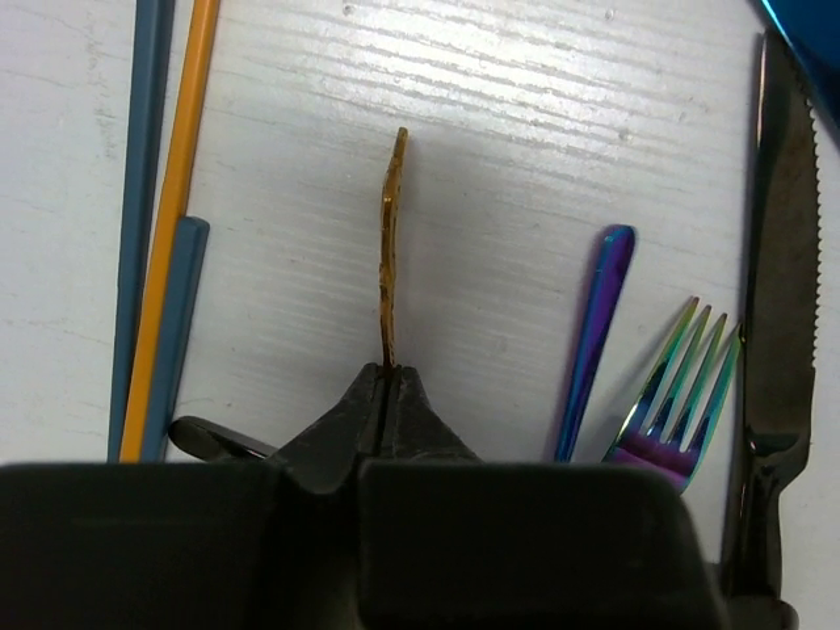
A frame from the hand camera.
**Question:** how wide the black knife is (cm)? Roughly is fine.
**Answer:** That'd be about 2 centimeters.

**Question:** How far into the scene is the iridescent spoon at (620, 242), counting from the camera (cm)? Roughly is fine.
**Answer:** It's 13 centimeters away.

